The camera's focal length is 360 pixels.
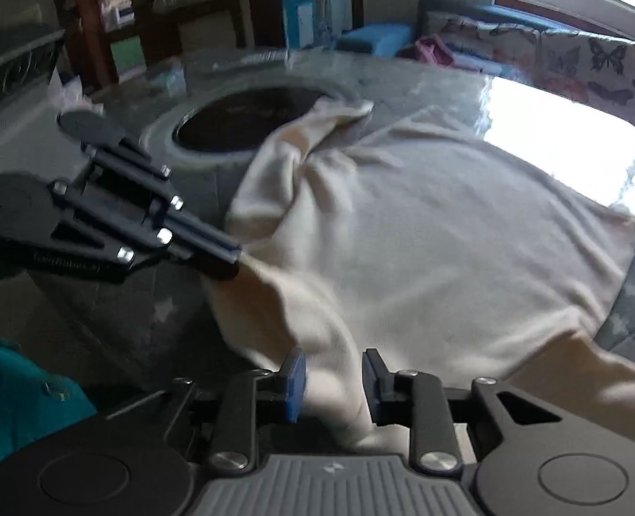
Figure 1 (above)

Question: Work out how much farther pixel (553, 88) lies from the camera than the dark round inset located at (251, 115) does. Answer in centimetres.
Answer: The difference in camera distance, pixel (553, 88) minus the dark round inset located at (251, 115), is 83.4 centimetres.

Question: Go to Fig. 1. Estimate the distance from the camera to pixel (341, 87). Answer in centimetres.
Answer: Pixel (341, 87) appears at a camera distance of 53.0 centimetres.

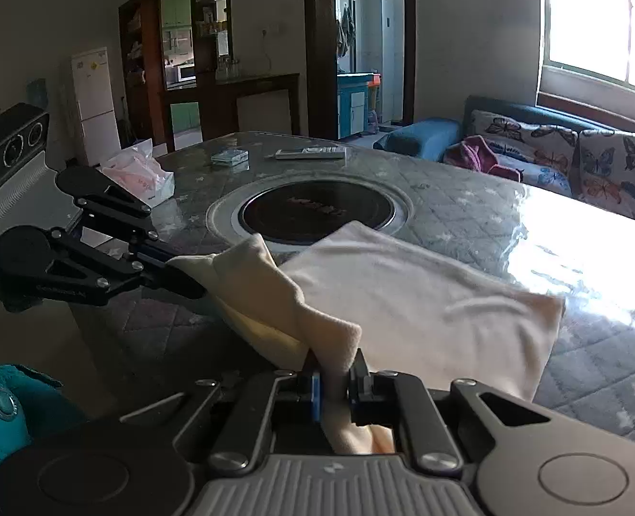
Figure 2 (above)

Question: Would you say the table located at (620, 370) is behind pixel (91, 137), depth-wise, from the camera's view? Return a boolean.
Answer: False

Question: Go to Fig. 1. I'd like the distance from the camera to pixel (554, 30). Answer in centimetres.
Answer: The image puts pixel (554, 30) at a depth of 119.5 centimetres.

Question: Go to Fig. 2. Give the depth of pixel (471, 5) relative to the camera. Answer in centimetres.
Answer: Relative to the camera, pixel (471, 5) sits at a depth of 152.2 centimetres.

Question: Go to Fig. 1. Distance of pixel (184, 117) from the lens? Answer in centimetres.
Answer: The camera is separated from pixel (184, 117) by 51.2 centimetres.

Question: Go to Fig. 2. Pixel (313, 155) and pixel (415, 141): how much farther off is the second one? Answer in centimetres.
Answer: Along the optical axis, pixel (415, 141) is offset behind pixel (313, 155) by 63.9 centimetres.

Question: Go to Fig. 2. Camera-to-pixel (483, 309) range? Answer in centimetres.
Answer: The estimated depth of pixel (483, 309) from the camera is 31.6 centimetres.

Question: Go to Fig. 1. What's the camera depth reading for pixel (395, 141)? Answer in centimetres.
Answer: The estimated depth of pixel (395, 141) from the camera is 37.8 centimetres.

